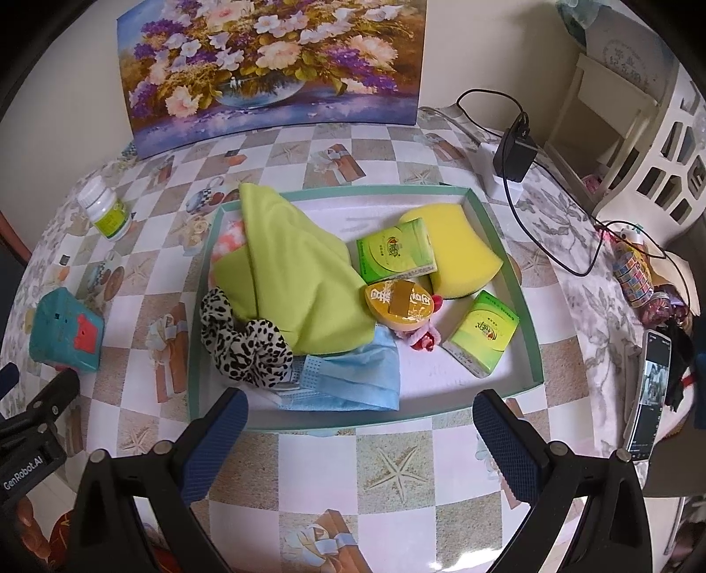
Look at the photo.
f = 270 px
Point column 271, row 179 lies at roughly 32 centimeters from the camera.
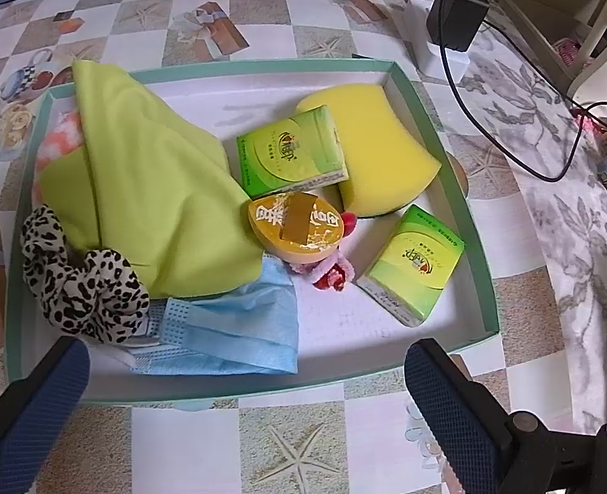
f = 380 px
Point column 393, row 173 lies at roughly 24 centimeters from the camera.
